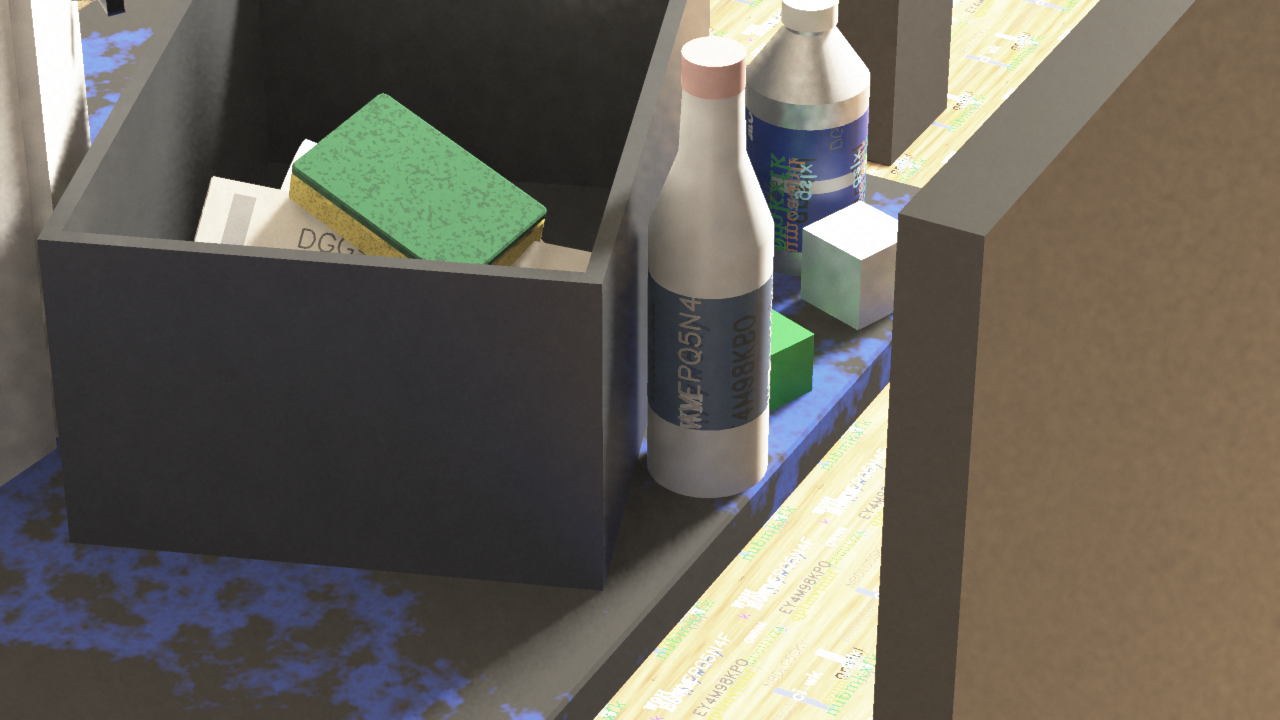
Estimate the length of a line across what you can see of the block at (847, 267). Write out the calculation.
Real size ≈ 6.5 cm
Opposite edges: (845, 322), (851, 205)
Apparent size = sqrt((851 - 845)^2 + (322 - 205)^2) = 117 px
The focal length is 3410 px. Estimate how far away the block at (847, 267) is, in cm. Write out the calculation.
Depth = focal length * real size / apparent size = 3410 * 6.5 / 117 = 189.4 cm
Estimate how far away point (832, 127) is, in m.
1.803
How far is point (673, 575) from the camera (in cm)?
162.1
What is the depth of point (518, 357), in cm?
154.6
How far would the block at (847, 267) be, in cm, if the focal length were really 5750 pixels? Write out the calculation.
Depth = focal length * real size / apparent size = 5750 * 6.5 / 117 = 319.4 cm
